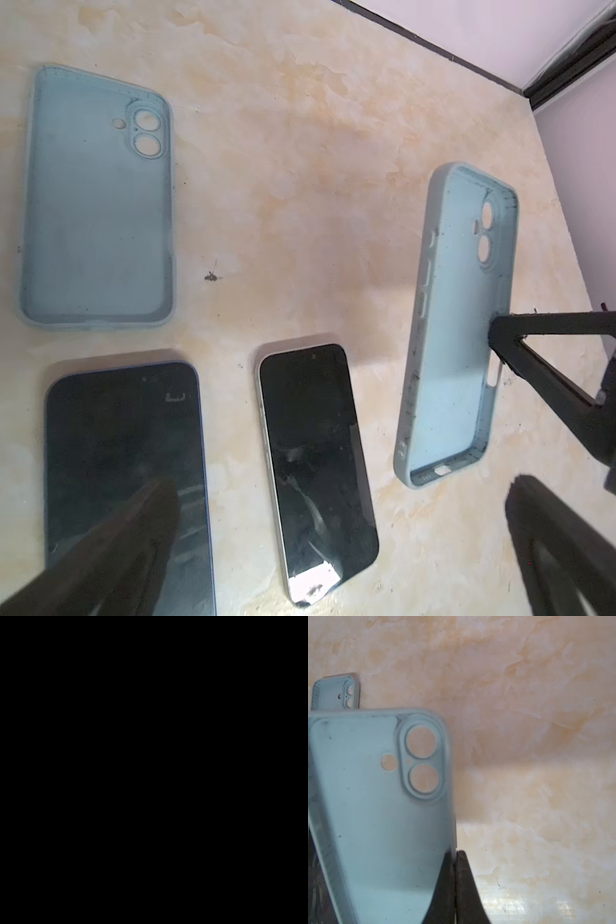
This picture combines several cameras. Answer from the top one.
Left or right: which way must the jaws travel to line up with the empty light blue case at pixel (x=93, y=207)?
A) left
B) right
A
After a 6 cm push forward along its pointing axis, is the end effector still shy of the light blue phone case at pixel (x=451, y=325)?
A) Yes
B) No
A
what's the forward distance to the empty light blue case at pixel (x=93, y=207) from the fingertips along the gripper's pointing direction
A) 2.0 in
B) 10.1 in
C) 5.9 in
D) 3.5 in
C
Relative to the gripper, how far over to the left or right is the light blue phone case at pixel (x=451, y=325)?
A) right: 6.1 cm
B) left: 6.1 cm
A
